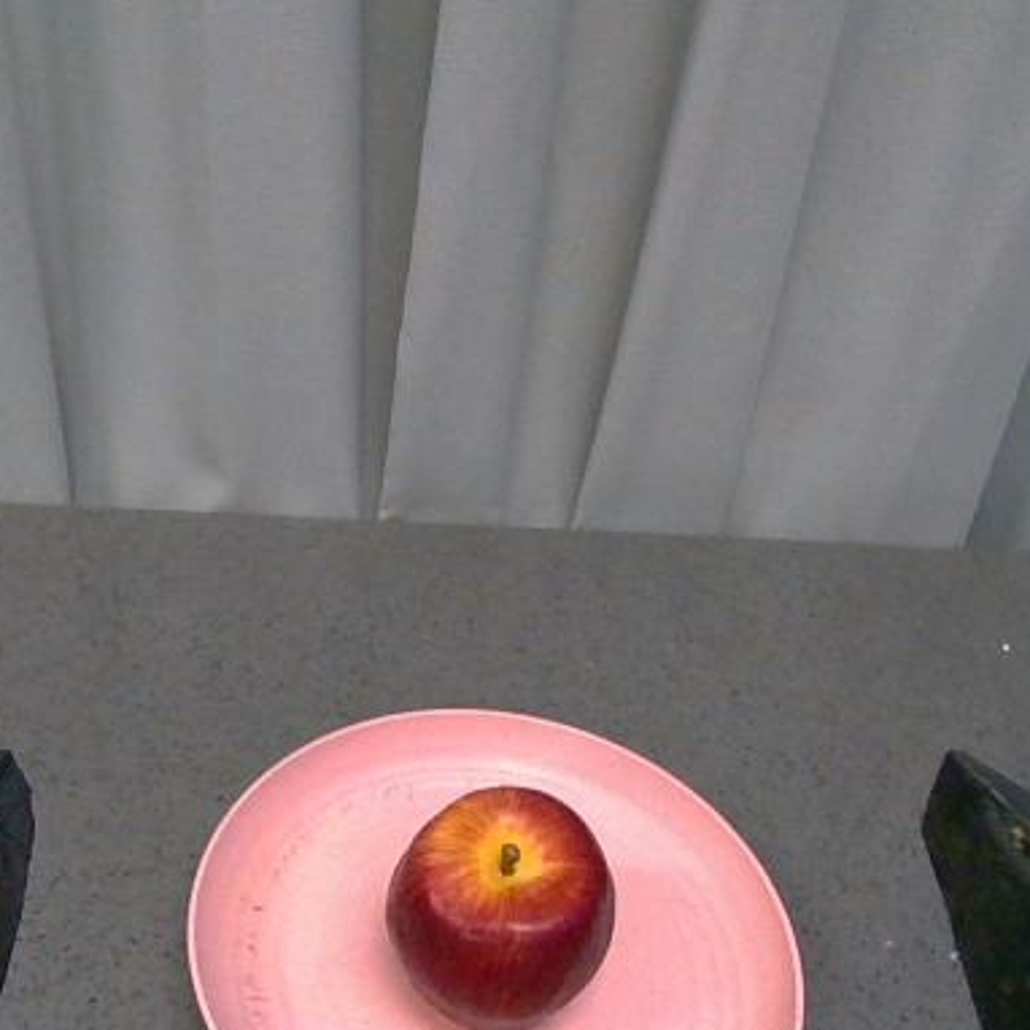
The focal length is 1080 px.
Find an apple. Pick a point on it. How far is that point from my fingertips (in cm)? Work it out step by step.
Where the fingertips would meet: at (476, 786), depth ≈ 10.2 cm
Apple: at (505, 885), depth ≈ 35.8 cm
Ahead = object depth - fingertip depth = 35.8 - 10.2 = 25.6 cm
Right of the fingertips ≈ 3.6 cm
Down from the fingertips ≈ 7.9 cm
Straight-line distance = √(ahead² + right² + down²) = √(25.6² + 3.6² + 7.9²) = 27.0 cm
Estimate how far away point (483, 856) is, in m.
0.365
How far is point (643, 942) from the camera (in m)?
0.423
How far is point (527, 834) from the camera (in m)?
0.372
